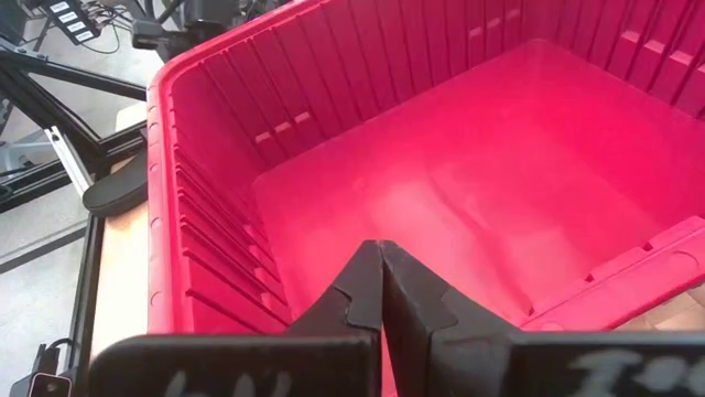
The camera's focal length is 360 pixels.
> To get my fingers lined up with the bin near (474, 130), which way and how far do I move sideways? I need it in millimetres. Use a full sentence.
The lateral shift required before the jaws line up with the bin near (474, 130) is 163 millimetres to the right.
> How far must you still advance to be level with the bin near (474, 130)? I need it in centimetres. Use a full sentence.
Along the gripper's pointing direction, the bin near (474, 130) lies ahead of the fingertips by 41.7 centimetres.
